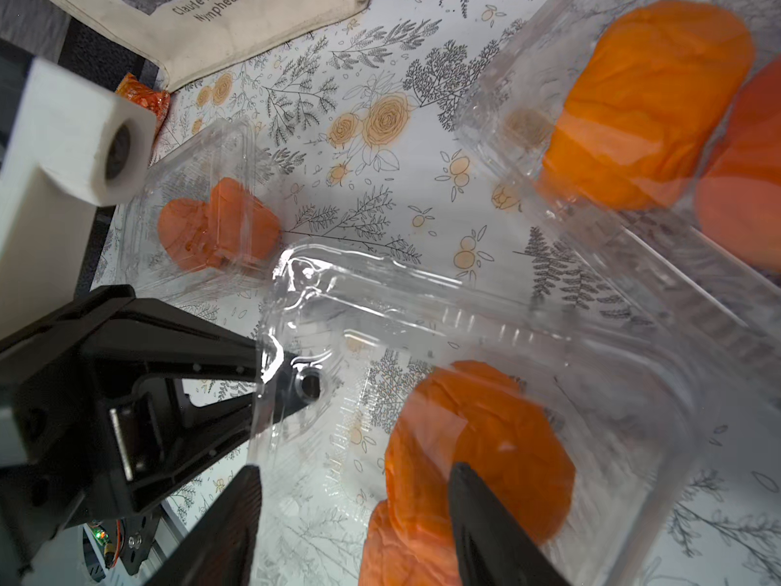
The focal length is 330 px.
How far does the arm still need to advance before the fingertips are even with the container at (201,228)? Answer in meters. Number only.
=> 0.220
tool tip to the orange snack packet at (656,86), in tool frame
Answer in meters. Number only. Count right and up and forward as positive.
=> [0.111, 0.098, 0.078]
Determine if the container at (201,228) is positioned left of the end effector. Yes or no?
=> yes
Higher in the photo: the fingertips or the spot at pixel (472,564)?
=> the fingertips
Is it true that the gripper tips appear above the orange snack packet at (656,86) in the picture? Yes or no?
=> no
